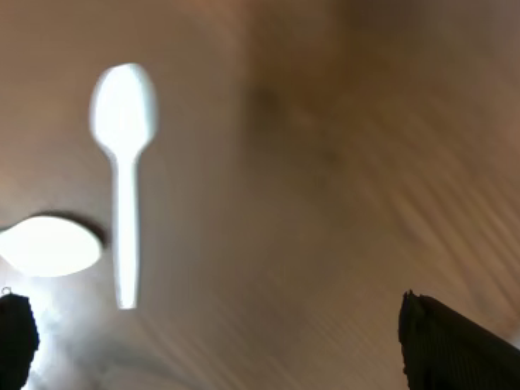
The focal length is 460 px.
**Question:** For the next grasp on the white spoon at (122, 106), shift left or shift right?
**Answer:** Left!

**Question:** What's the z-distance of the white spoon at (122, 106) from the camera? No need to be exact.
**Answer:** Roughly 319 millimetres from the viewpoint.

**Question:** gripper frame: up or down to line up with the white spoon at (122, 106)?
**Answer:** It's down.

